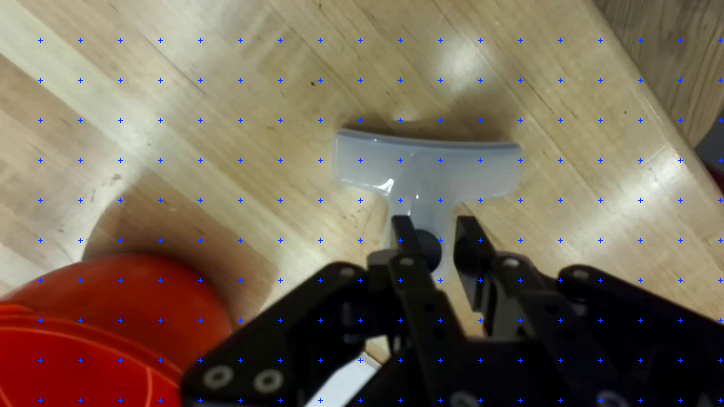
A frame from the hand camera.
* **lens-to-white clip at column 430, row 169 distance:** 19.4 cm
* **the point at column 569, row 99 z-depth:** 19.6 cm
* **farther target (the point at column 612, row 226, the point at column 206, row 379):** the point at column 612, row 226
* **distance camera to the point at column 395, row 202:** 20.1 cm
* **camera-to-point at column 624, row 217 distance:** 22.5 cm
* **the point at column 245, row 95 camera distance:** 20.0 cm
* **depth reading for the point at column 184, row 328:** 19.9 cm
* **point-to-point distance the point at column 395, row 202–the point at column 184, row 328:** 11.8 cm
